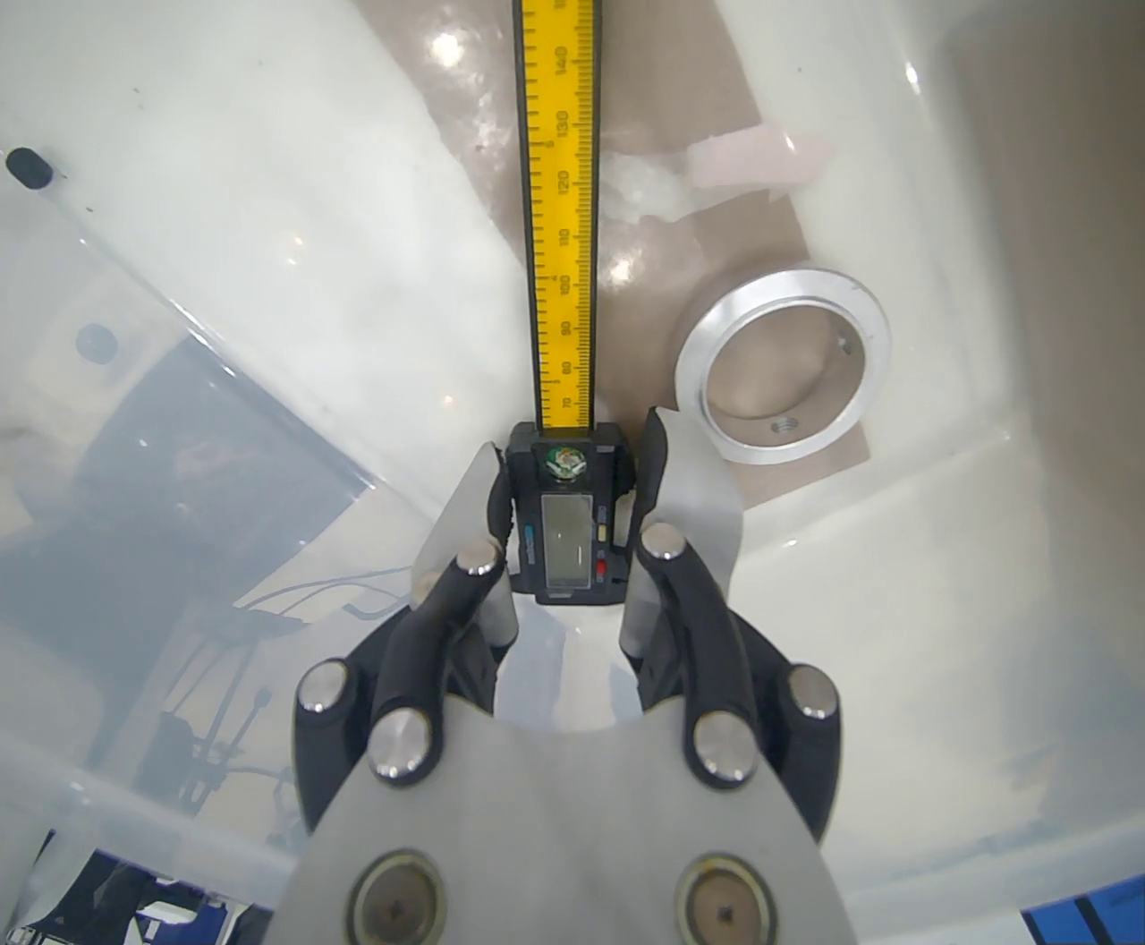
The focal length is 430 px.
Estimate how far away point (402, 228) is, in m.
0.097
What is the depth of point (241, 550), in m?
0.106
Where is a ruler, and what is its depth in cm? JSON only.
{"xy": [558, 34], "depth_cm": 6.8}
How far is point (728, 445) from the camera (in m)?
0.109
